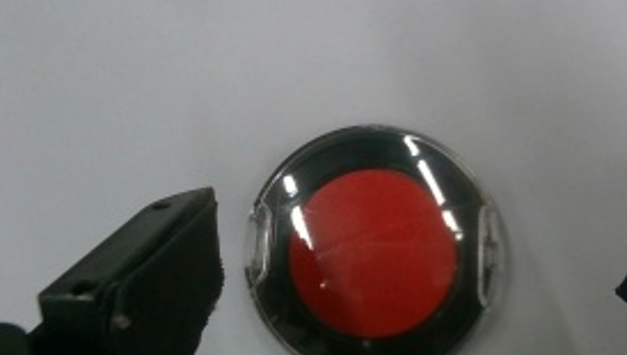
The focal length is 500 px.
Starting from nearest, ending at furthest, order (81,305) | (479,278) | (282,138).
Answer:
(81,305) < (479,278) < (282,138)

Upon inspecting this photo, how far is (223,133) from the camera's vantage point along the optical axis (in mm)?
140

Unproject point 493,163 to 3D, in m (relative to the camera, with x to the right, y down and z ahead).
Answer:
(0.047, -0.004, 0.127)

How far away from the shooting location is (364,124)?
13.4 centimetres

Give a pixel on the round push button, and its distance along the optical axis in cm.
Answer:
[371, 257], 11.8 cm

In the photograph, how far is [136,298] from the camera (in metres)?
0.07

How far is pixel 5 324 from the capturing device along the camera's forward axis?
68 millimetres

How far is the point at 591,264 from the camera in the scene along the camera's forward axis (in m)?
0.12

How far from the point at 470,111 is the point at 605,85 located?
3.8 centimetres

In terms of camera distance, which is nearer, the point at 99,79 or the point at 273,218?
the point at 273,218

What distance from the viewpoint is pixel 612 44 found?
0.422ft

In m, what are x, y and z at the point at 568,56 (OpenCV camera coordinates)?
(0.070, -0.034, 0.130)

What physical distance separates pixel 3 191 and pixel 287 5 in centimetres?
9.3

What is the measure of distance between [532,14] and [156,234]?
0.377ft

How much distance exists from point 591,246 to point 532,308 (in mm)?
22

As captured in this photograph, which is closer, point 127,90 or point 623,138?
point 623,138

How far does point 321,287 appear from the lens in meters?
0.12

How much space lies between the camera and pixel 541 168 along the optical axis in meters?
0.12
